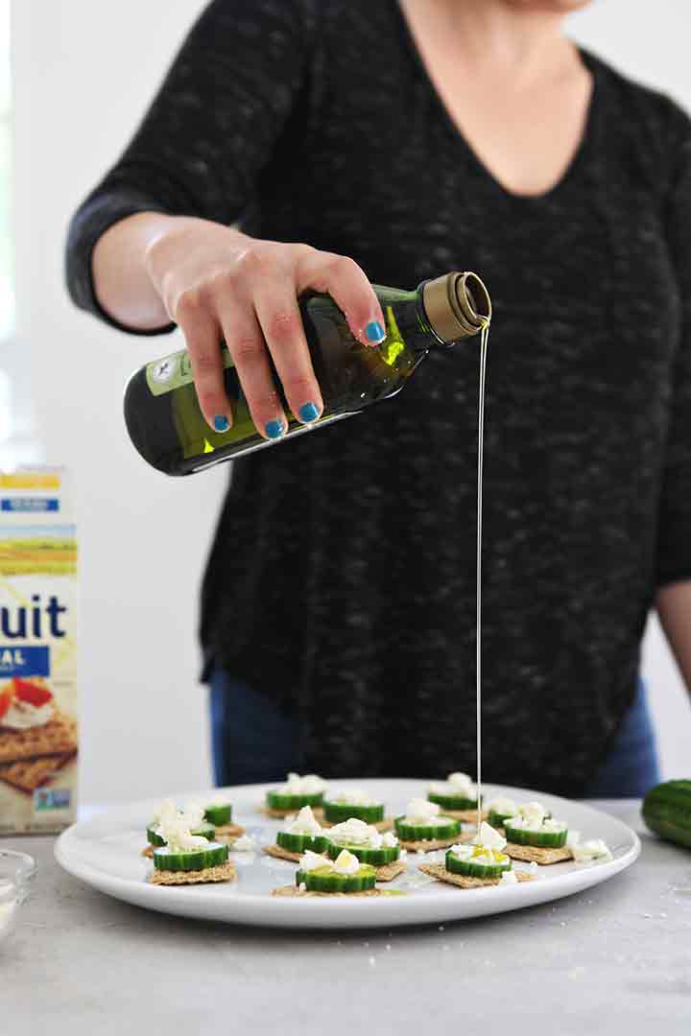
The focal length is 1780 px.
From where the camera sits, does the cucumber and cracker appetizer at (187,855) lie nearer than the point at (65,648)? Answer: yes
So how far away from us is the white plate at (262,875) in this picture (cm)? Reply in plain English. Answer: The white plate at (262,875) appears at a camera distance of 97.8 cm.
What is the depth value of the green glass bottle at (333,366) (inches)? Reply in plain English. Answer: The green glass bottle at (333,366) is at a depth of 38.0 in.
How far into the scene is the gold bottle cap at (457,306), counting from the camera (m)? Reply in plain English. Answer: Seen from the camera, the gold bottle cap at (457,306) lies at a depth of 0.906 m.
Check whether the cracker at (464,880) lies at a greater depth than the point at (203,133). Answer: no
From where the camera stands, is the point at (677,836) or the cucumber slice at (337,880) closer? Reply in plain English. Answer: Measured from the camera, the closer of the point at (677,836) and the cucumber slice at (337,880) is the cucumber slice at (337,880).
